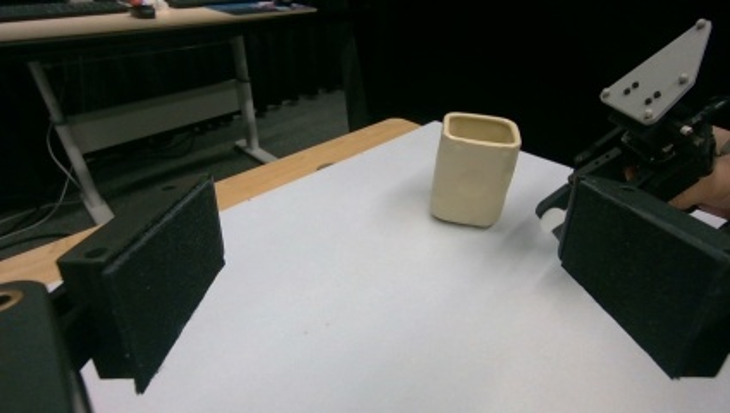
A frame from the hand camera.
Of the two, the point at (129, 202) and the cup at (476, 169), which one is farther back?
the point at (129, 202)
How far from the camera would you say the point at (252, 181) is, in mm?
545 millimeters
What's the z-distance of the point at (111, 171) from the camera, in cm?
184.2 centimeters
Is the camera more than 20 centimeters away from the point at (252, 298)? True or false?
true
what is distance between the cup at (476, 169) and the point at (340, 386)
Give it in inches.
9.7 inches
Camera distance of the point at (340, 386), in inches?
10.7 inches
